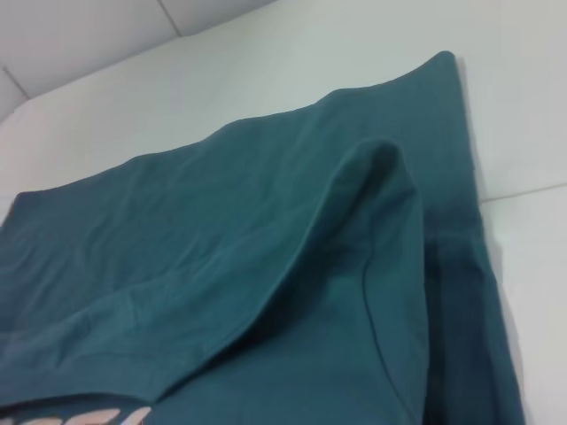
**Distance from camera: which is greater, the shirt seen at (266, 266) or pixel (138, 240)? Format: JSON**
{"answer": "pixel (138, 240)"}

**What distance is pixel (242, 348) from the camera at, in centimetres? Format: JSON**
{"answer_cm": 32.3}

**Give me the depth of pixel (29, 326). Give it in centimetres. Format: JSON**
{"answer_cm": 44.2}

**Find the distance between pixel (22, 315) and the camera. Give it in centimetres. Format: JSON**
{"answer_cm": 45.9}

**What's the camera's distance to pixel (176, 271), in centimetres? Format: JSON**
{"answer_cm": 41.3}

